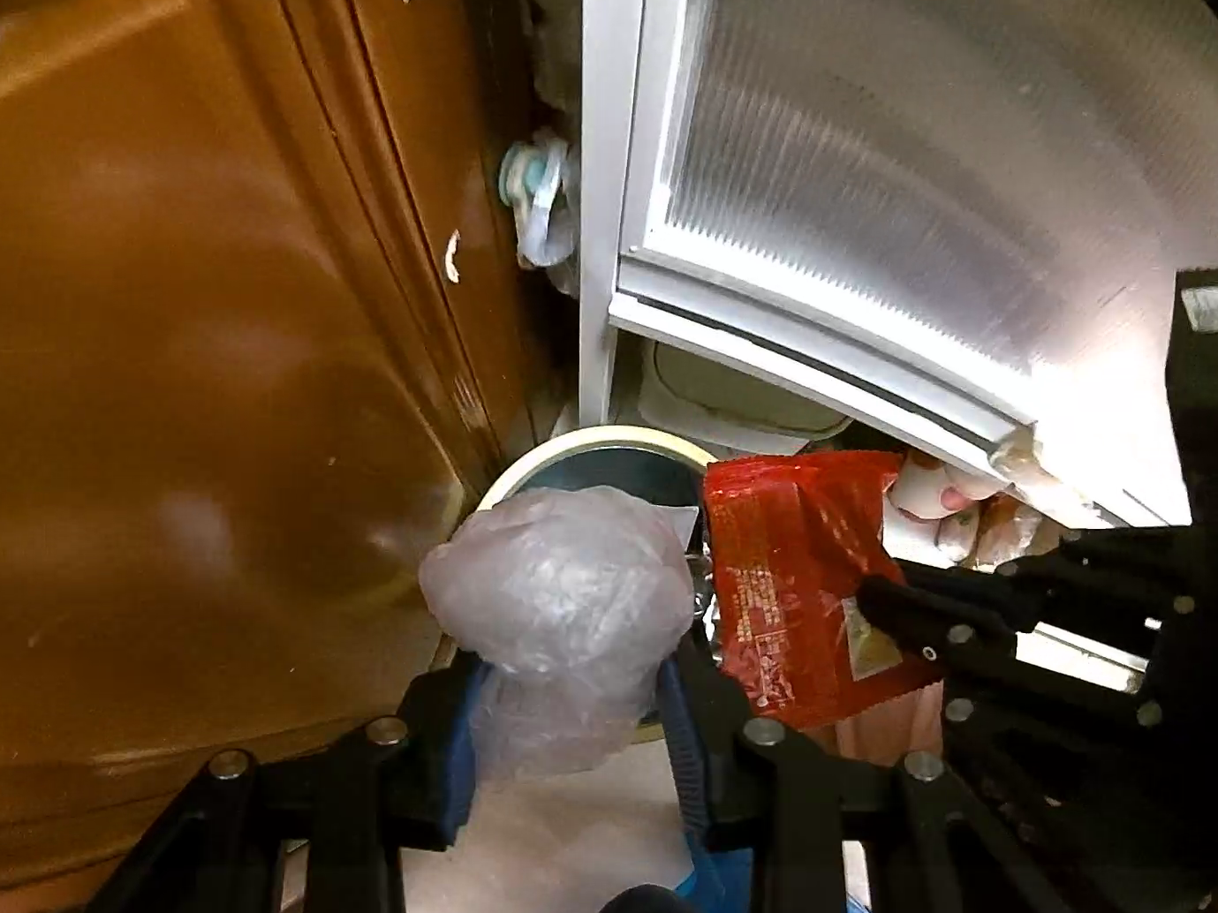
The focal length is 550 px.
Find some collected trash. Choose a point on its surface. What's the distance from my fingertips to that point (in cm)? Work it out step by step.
Where the fingertips would meet: pixel (582, 630), depth ≈ 13.1 cm
Collected trash: pixel (566, 590), depth ≈ 10.3 cm
Forward = object depth - fingertip depth = 10.3 - 13.1 = -2.8 cm
Right of the fingertips ≈ -0.3 cm
Down from the fingertips ≈ -1.5 cm
Straight-line distance = sqrt(forward^2 + right^2 + down^2) = sqrt((-2.8)^2 + (-0.3)^2 + (-1.5)^2) = 3.2 cm
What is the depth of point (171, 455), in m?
0.121
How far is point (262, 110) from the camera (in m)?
0.098
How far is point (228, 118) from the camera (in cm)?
8.9
